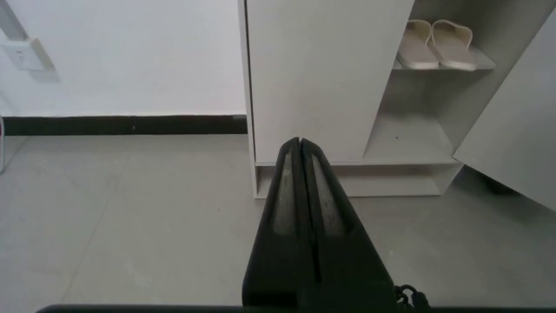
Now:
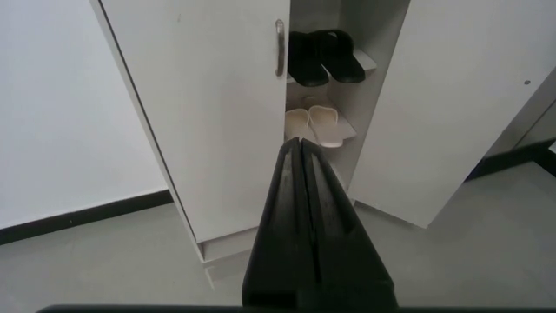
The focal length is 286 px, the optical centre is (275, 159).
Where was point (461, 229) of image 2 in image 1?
out of view
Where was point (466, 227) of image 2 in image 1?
out of view
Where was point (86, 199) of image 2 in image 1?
[152, 105]
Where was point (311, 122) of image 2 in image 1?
[432, 40]
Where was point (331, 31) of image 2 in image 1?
out of view
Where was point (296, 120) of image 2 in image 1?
[410, 37]
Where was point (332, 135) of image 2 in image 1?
[461, 57]
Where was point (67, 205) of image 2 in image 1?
[133, 107]
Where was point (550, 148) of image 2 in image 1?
out of view
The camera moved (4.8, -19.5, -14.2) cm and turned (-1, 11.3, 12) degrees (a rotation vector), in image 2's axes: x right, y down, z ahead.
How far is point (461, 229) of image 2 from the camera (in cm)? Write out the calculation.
In image 1: out of view, so can't triangulate
Depth ~ 94.9 cm
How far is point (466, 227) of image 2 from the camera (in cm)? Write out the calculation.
In image 1: out of view, so can't triangulate
Depth ~ 95.3 cm
